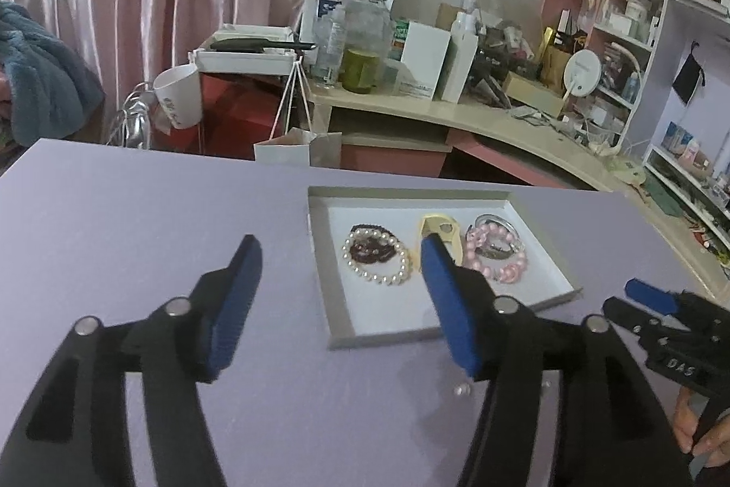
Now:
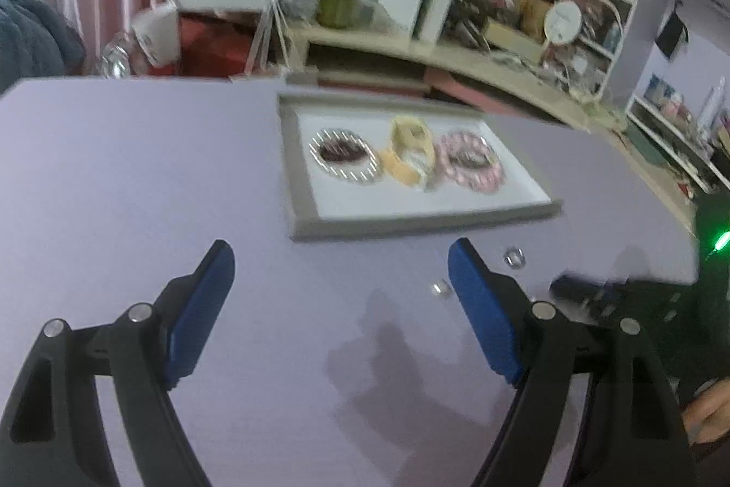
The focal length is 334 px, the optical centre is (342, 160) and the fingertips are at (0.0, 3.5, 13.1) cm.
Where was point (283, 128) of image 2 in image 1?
[313, 224]
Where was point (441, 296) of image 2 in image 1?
[465, 396]
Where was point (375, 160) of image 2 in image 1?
[404, 258]
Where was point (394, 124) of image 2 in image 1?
[423, 220]
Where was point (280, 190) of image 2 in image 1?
[312, 293]
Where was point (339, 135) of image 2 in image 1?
[370, 232]
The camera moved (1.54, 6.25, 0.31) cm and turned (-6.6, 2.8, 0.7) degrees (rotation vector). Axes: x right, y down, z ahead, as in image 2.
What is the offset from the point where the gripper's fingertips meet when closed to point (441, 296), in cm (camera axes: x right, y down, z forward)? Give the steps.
Same point in image 1: (465, 396)
Lens distortion: too large to triangulate
Estimated depth: about 23.1 cm
Right of the camera: about 7.5 cm
Down from the camera: about 10.3 cm
Offset = (right, down, depth) - fingertips = (7.5, 10.3, 23.1) - (0.0, 3.5, 13.1) = (7.5, 6.8, 10.0) cm
Between the fingers? no
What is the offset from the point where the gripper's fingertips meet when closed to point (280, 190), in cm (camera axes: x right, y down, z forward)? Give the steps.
Same point in image 1: (312, 293)
Lens distortion: too large to triangulate
Estimated depth: about 29.1 cm
Right of the camera: about -5.6 cm
Down from the camera: about 2.7 cm
Offset = (right, down, depth) - fingertips = (-5.6, 2.7, 29.1) - (0.0, 3.5, 13.1) = (-5.6, -0.8, 16.0) cm
Between the fingers? no
